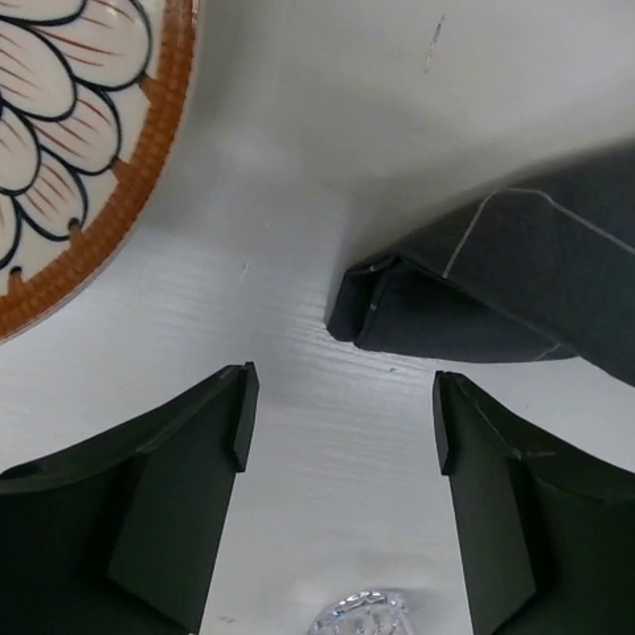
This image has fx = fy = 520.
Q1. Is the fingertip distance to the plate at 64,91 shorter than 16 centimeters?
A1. Yes

